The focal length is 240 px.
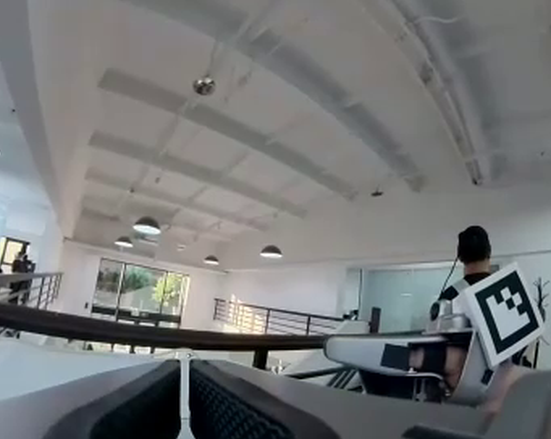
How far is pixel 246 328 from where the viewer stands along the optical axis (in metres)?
6.073

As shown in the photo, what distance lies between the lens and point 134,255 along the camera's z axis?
17.463ft

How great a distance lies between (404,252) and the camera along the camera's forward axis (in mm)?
5197

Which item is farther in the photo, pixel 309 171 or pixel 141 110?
pixel 309 171

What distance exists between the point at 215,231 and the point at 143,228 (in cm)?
302.5

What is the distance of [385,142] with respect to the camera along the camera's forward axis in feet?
13.490

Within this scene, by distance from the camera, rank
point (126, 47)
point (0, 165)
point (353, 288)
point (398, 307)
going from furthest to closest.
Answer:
point (353, 288) → point (398, 307) → point (0, 165) → point (126, 47)

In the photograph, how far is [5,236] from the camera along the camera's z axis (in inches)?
112.73

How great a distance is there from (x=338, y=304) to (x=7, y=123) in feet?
27.027

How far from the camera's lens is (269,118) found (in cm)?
373.9

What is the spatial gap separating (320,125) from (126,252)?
5072 millimetres

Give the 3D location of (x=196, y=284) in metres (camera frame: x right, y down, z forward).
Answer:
(-2.012, 1.739, 6.051)

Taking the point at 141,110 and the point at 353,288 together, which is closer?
the point at 141,110

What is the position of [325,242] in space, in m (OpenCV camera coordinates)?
(1.254, 0.570, 6.364)

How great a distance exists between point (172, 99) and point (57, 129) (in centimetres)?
191.2

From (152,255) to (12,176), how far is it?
12.712 ft

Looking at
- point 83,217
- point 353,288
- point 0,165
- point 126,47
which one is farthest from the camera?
point 353,288

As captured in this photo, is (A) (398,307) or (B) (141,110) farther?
(A) (398,307)

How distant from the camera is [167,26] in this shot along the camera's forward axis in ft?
6.965

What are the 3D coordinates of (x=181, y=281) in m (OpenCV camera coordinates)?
(-2.355, 1.628, 5.859)

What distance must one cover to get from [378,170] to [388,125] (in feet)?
4.724

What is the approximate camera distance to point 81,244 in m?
4.599

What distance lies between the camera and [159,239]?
5.824 metres
